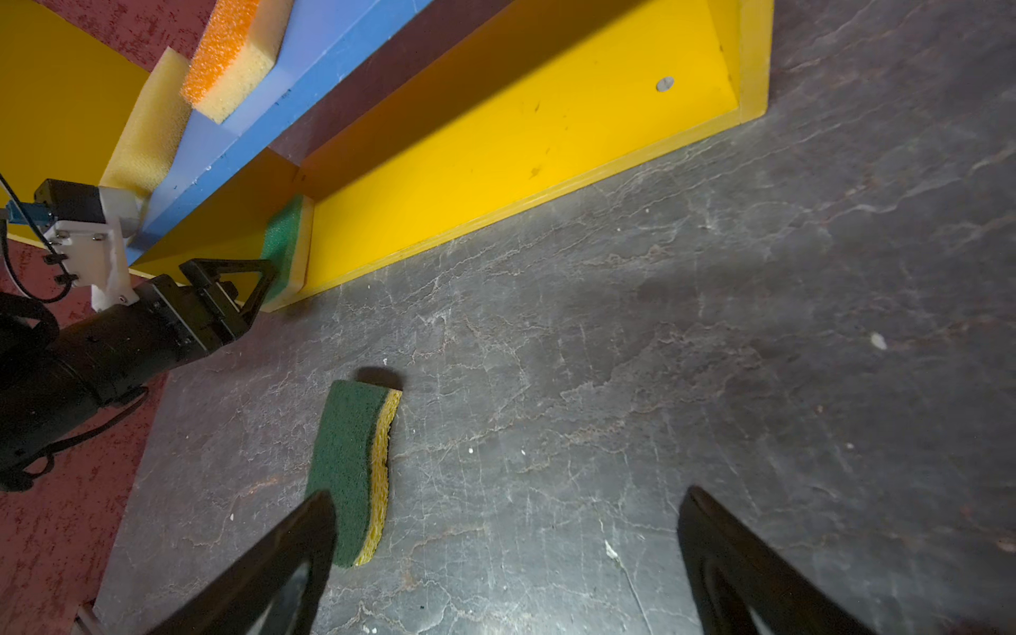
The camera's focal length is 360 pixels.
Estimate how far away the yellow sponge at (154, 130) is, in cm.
29.4
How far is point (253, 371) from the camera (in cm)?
42.5
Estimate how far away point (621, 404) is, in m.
0.187
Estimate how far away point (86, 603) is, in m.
0.525
